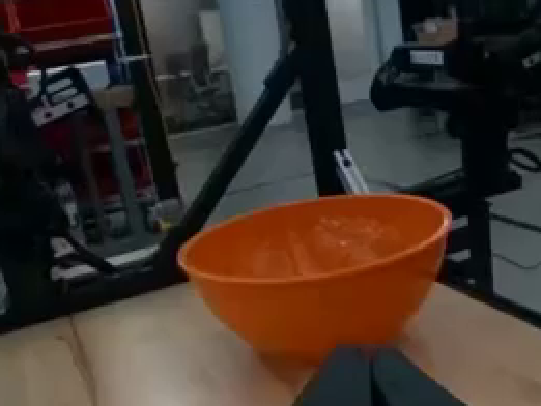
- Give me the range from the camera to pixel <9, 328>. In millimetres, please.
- Roughly 736 mm.
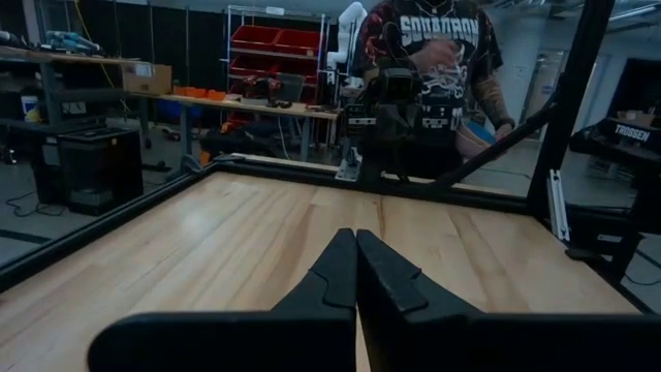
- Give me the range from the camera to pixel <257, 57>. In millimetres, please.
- Roughly 4026 mm.
